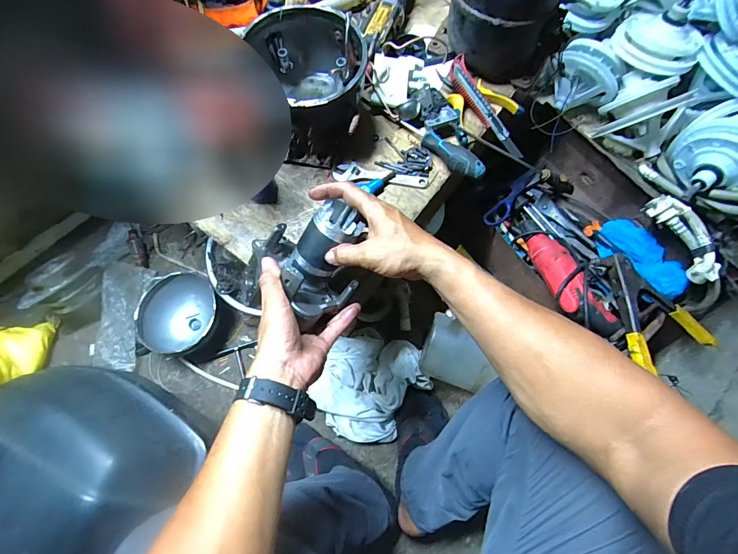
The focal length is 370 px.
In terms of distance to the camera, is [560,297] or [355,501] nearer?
[355,501]

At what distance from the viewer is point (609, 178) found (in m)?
0.741

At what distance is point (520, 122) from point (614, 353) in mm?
641

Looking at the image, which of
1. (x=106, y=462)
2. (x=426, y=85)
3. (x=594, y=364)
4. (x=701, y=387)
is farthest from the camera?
(x=701, y=387)

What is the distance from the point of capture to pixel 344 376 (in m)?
0.755

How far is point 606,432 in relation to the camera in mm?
310

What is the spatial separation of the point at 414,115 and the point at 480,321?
1.273 feet

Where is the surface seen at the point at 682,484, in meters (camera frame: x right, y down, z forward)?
(0.205, 0.136, 0.244)

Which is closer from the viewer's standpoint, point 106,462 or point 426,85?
point 106,462

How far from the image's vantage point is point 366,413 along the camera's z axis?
731mm

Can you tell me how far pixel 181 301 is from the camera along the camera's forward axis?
0.834m

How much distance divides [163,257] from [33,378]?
15.42 inches

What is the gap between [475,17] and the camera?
21.89 inches

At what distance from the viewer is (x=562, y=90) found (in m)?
0.761

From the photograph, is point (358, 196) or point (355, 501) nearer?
point (358, 196)

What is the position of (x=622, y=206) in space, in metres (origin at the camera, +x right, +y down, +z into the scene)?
(0.506, -0.141, 0.747)

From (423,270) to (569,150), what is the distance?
0.582 metres

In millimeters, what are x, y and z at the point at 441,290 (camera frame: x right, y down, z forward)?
(76, 14, 394)

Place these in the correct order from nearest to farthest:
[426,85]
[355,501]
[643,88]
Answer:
[355,501] < [426,85] < [643,88]

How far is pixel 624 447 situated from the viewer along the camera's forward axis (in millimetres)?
302

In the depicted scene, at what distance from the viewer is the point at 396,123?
63.2cm

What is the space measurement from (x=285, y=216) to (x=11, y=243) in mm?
692

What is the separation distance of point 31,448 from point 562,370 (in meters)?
0.646
